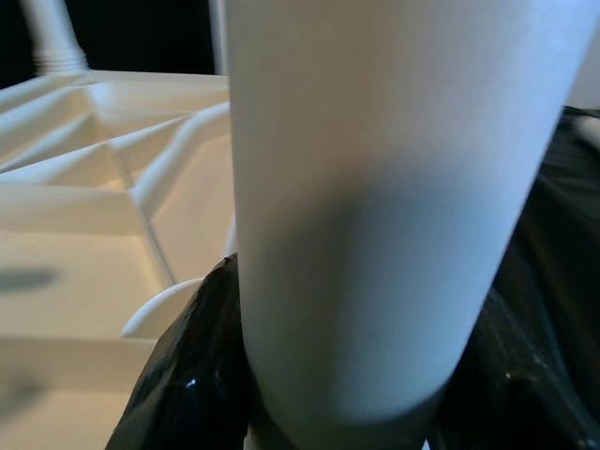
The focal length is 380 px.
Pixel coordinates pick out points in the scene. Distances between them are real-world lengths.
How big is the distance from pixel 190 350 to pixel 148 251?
0.17 metres

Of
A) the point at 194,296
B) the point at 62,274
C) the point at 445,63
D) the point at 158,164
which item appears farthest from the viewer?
the point at 158,164

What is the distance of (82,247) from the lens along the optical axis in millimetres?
205

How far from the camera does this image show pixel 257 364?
2.41 inches

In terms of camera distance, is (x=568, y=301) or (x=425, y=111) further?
(x=568, y=301)

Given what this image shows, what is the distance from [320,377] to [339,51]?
0.04 m

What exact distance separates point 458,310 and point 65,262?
0.20m

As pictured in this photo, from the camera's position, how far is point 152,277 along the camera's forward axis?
192mm

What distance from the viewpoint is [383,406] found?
0.06 meters

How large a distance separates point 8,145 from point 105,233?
16.6cm

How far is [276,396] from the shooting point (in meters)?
0.06

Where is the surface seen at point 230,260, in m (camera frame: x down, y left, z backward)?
(0.008, 0.014, -0.077)

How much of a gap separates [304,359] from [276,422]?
0.053ft

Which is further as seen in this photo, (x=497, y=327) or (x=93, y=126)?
(x=93, y=126)

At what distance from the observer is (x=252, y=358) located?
62 millimetres

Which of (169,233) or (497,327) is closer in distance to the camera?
(497,327)

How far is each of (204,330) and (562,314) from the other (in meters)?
0.20

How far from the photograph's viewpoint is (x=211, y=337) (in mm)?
61

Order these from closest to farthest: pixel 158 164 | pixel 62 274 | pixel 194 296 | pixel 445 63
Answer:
pixel 445 63
pixel 194 296
pixel 62 274
pixel 158 164

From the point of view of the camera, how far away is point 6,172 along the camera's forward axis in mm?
259

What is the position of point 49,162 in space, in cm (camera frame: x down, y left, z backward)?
(-4.3, 18.4, -27.3)

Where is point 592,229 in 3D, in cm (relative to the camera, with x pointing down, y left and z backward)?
(0.5, -18.0, -23.1)

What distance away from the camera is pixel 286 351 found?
0.06 m
